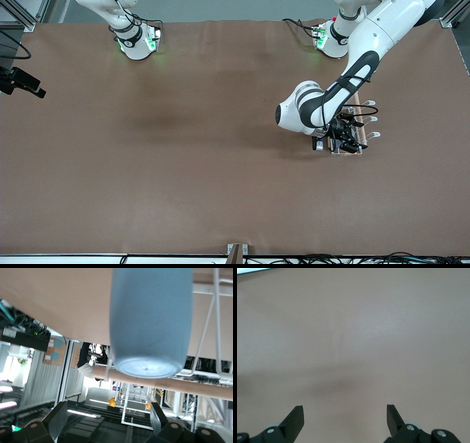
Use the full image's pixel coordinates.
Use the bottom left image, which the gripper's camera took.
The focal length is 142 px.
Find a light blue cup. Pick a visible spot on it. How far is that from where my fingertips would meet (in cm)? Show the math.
Where the fingertips would meet: at (108, 410), depth ≈ 16.4 cm
Light blue cup: at (151, 322), depth ≈ 10.3 cm
Ahead = object depth − fingertip depth = 10.3 − 16.4 = -6.1 cm
Right of the fingertips ≈ 3.5 cm
Down from the fingertips ≈ -8.7 cm
Total distance = √(ahead² + right² + down²) = √((-6.1)² + 3.5² + (-8.7)²) = 11.2 cm
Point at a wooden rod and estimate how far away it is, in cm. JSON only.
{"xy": [181, 386], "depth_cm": 15.0}
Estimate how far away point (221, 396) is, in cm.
14.6
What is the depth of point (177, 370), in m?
0.113
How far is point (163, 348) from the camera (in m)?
0.102
